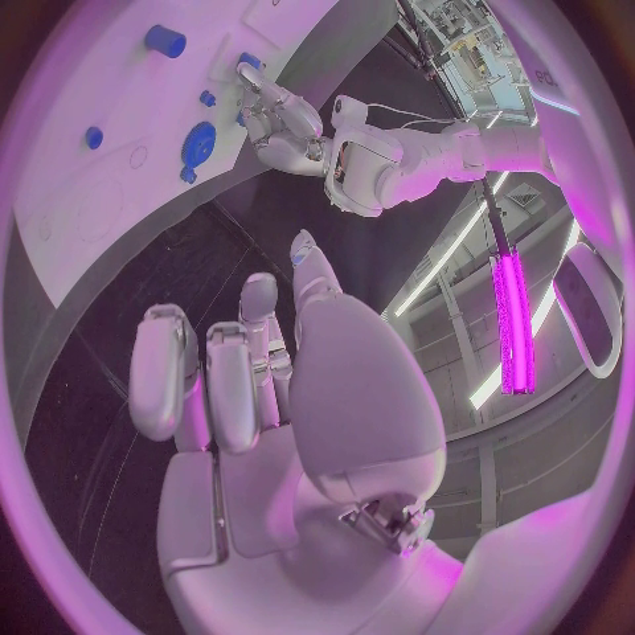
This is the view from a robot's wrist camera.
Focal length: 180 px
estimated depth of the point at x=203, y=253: 700 millimetres.
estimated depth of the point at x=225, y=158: 285 millimetres.
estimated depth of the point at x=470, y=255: 2562 millimetres.
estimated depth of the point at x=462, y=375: 2041 millimetres.
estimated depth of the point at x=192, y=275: 662 millimetres.
